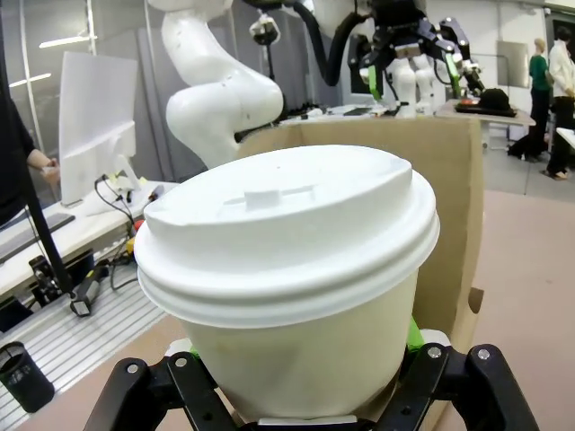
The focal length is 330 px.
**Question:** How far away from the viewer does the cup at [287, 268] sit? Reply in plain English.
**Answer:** The picture puts the cup at [287, 268] at a depth of 0.06m.

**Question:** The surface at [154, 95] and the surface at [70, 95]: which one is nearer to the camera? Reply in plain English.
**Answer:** Between the surface at [154, 95] and the surface at [70, 95], the one closer to the camera is the surface at [70, 95].

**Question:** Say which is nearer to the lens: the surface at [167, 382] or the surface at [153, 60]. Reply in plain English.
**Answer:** The nearer to the camera, of the surface at [167, 382] and the surface at [153, 60], is the surface at [167, 382].

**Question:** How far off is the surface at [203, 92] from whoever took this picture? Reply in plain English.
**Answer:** The surface at [203, 92] sits 0.57m from the camera.

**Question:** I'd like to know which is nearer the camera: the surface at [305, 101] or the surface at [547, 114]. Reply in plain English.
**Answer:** Between the surface at [305, 101] and the surface at [547, 114], the lens is nearest to the surface at [547, 114].

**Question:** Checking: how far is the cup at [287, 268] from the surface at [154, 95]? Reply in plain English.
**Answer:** The actual distance between the cup at [287, 268] and the surface at [154, 95] is close to 3.66m.

